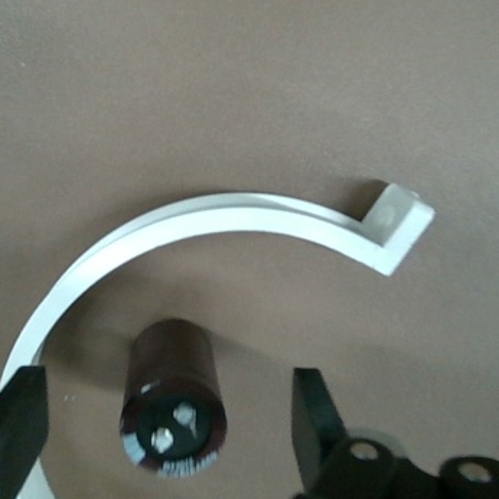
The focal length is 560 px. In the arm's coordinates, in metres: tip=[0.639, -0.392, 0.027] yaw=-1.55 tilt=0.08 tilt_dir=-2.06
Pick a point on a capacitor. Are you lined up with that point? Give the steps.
Capacitor: at (173, 401)
Going straight down, the gripper lands at: (168, 410)
Error right in the image ≈ 0.002 m
Error up in the image ≈ 0.011 m
Image right, in the arm's axes = (cos(yaw), sin(yaw)) = (cos(-1.55), sin(-1.55)) = (0.021, -1.000)
Image up, in the arm's axes = (-sin(yaw), cos(yaw)) = (1.000, 0.021)
Move = error right × image right + error up × image up = 0.002 × (0.021, -1.000) + 0.011 × (1.000, 0.021) = (0.011, -0.002) m
New position = tip + move = (0.639, -0.392) + (0.011, -0.002) = (0.650, -0.394) m
Distance to move = √(0.011² + (-0.002)²) = 0.011 m
Lined up (within 0.02 m)? 0.011 < 0.02, so yes
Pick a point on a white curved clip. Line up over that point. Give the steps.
White curved clip: at (214, 215)
Going straight down, the gripper lands at: (168, 410)
Error right in the image ≈ 0.016 m
Error up in the image ≈ 0.056 m
Image right, in the arm's axes = (cos(yaw), sin(yaw)) = (cos(-1.55), sin(-1.55)) = (0.021, -1.000)
Image up, in the arm's axes = (-sin(yaw), cos(yaw)) = (1.000, 0.021)
Move = error right × image right + error up × image up = 0.016 × (0.021, -1.000) + 0.056 × (1.000, 0.021) = (0.056, -0.015) m
New position = tip + move = (0.639, -0.392) + (0.056, -0.015) = (0.695, -0.407) m
Distance to move = √(0.056² + (-0.015)²) = 0.058 m
Lined up before the move (within 0.02 m)? 0.058 ≥ 0.02, so no
